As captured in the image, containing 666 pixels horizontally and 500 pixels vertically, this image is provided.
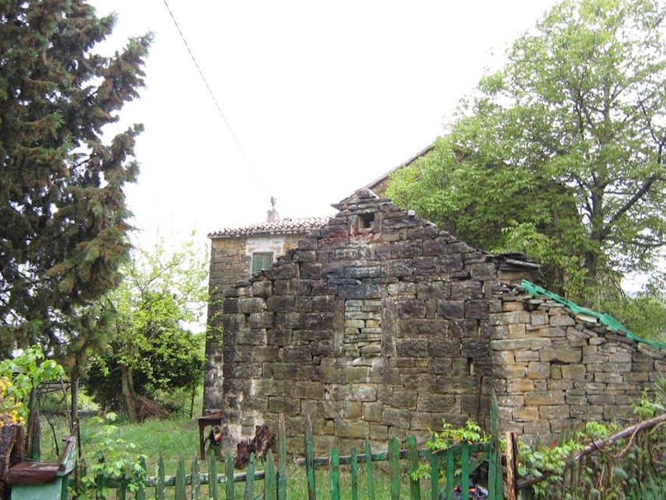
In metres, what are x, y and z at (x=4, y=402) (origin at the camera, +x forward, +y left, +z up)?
(3.26, 1.86, -0.86)

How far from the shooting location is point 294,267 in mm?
9991

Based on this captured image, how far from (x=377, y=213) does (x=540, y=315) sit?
3103 mm

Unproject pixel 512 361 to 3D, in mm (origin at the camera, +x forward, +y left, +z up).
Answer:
(8263, -2664, -1651)

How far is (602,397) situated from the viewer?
7.90 metres

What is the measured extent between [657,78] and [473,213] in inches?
213

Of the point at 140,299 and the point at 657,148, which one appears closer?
the point at 657,148

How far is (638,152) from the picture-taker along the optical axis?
44.6 feet

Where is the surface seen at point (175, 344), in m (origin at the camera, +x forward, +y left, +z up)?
(20.16, 5.53, -3.37)

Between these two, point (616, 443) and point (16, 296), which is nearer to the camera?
point (616, 443)

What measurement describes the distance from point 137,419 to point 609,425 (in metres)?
16.5

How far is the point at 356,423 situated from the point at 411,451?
5.13m

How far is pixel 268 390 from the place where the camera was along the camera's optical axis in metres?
9.83

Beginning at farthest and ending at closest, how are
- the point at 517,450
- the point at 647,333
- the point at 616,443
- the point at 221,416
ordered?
the point at 647,333
the point at 221,416
the point at 616,443
the point at 517,450

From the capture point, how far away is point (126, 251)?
30.9 feet

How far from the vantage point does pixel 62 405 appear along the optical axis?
13.8 metres

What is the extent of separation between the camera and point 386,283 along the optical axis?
931cm

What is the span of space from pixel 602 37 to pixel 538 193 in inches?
155

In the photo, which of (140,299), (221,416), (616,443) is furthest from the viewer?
(140,299)

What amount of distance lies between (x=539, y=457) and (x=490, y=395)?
4.52m

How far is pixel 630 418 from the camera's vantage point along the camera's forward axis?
7.54 m

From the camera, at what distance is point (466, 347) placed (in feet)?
28.0

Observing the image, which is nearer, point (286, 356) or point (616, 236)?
point (286, 356)
